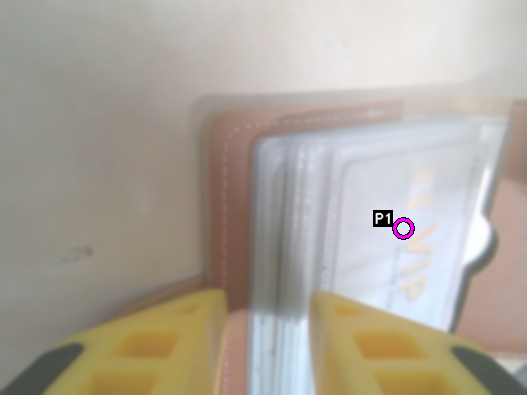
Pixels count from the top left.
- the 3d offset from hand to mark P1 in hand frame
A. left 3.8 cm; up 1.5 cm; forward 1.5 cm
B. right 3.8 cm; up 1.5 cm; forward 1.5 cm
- B
